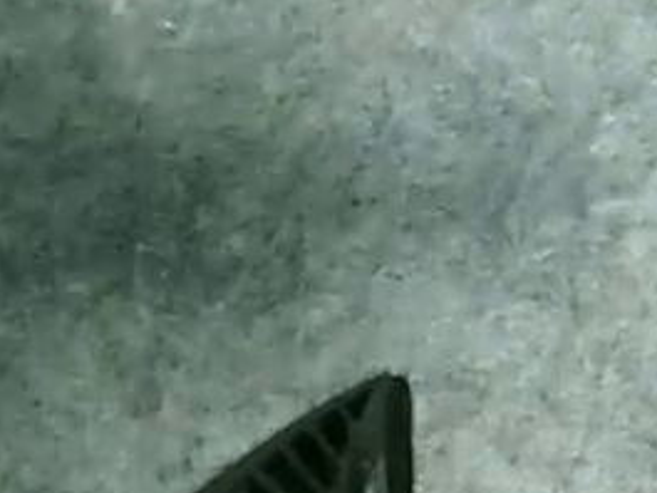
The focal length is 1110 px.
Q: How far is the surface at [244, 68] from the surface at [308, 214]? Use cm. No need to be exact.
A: Around 3 centimetres.
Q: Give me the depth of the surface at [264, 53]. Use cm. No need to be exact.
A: Its depth is about 19 centimetres.
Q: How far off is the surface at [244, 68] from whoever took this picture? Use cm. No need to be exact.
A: Close to 19 centimetres.
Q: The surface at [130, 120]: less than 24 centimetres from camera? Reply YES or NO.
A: YES
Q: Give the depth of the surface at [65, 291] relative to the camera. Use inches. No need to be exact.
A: That's 7 inches.
